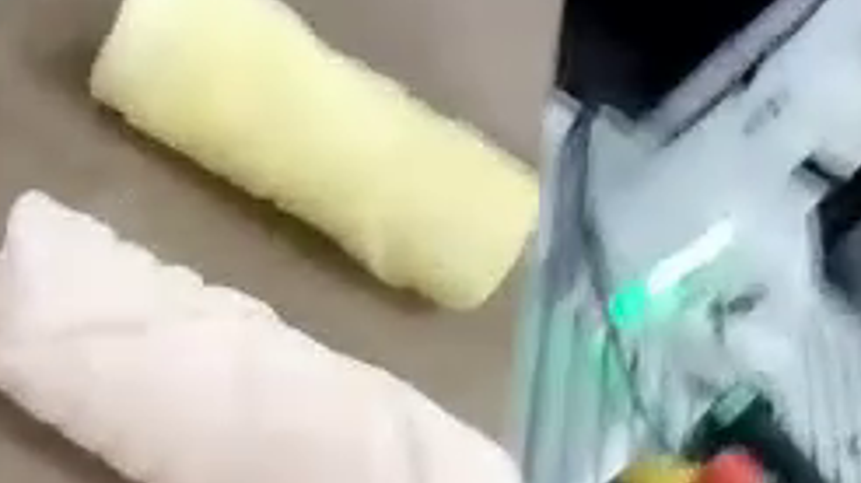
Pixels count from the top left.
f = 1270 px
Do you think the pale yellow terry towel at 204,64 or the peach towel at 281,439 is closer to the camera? The peach towel
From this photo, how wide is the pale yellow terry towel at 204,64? 72 mm
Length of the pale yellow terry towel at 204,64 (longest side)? 209 mm
